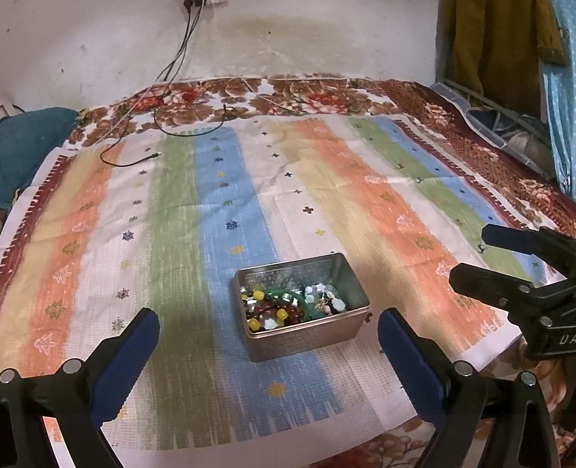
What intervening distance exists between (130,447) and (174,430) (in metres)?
0.057

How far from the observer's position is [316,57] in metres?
0.964

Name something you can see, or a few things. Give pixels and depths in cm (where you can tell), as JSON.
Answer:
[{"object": "cable", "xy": [151, 156]}, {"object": "tin", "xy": [303, 333], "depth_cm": 26.9}]

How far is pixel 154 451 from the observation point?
183mm

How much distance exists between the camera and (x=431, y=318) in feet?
1.103

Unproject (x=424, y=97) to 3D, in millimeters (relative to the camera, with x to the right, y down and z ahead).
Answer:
(635, -620, 1019)

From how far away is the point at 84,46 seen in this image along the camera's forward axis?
0.626 meters

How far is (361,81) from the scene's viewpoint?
1.043 metres

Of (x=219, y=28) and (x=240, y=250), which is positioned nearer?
(x=240, y=250)

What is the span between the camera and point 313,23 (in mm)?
853

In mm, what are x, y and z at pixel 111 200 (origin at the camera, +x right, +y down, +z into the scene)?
(-369, -71, 480)

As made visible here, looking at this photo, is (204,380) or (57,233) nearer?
(204,380)

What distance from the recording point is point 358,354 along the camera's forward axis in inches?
11.67

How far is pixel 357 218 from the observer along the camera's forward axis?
0.487m

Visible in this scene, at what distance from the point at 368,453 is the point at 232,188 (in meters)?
0.495

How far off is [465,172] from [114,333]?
3.083 ft

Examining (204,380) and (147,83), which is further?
(147,83)

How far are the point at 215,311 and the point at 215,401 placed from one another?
0.121m
